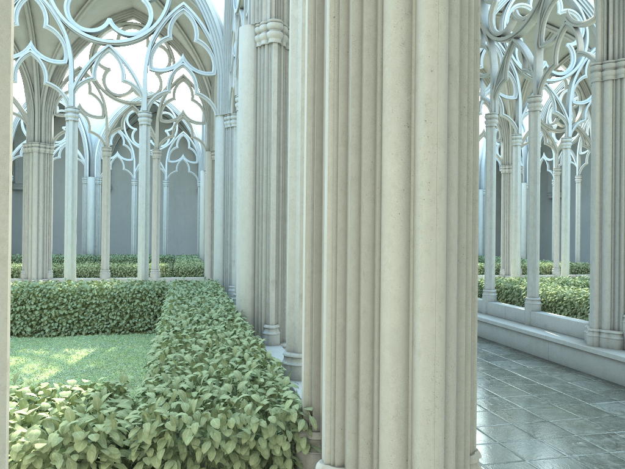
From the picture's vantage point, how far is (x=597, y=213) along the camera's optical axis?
7.07m

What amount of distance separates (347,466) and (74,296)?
25.6 feet

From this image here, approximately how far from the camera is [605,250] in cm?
702

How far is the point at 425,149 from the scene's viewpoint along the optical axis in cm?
206

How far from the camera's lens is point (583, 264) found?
60.9 feet

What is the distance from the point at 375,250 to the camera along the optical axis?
219 centimetres

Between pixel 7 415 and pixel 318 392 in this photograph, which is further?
pixel 318 392

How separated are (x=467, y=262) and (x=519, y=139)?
34.9 feet

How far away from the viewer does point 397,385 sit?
6.96 feet

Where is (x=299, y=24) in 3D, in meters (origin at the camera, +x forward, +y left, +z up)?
(4.42, 0.10, 1.71)

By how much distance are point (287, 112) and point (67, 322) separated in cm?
560

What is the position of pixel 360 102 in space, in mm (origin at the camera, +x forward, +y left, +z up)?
(2223, -197, 543)

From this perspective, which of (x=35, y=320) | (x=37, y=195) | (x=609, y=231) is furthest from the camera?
(x=37, y=195)

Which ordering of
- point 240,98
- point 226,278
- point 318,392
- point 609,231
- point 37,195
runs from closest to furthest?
point 318,392 < point 240,98 < point 609,231 < point 226,278 < point 37,195

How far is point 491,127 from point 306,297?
8.37 meters

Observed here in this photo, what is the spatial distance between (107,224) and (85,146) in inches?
364

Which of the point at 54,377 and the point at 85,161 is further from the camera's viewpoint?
the point at 85,161

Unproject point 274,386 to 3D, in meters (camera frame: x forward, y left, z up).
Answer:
(3.04, 0.21, -0.85)

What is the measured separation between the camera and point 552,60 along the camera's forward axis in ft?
27.7

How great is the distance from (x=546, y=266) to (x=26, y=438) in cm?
1796

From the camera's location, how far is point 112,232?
26.4 m

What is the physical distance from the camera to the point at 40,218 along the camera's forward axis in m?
13.8

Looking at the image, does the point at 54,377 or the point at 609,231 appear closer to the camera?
the point at 54,377
